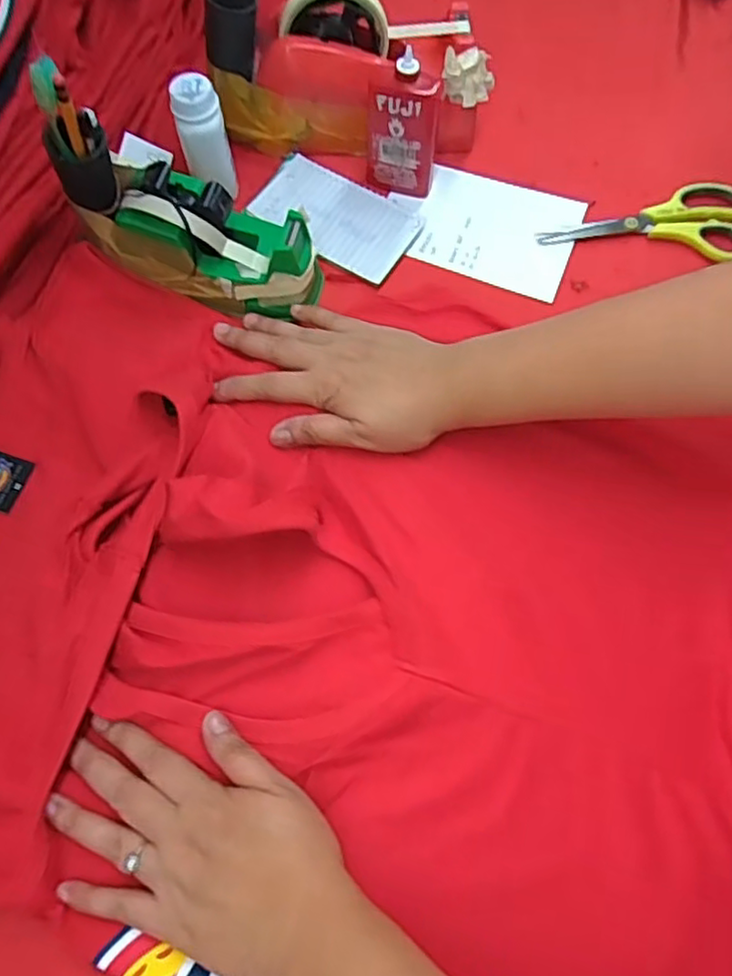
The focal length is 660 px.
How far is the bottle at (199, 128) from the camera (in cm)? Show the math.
Edge pixels: (203, 74), (233, 199)
Real size ≈ 10.2 cm
Apparent size = √((233 - 203)² + (199 - 74)²) = 129 px
Depth = focal length · real size / apparent size = 660 · 10.2 / 129 = 52.2 cm
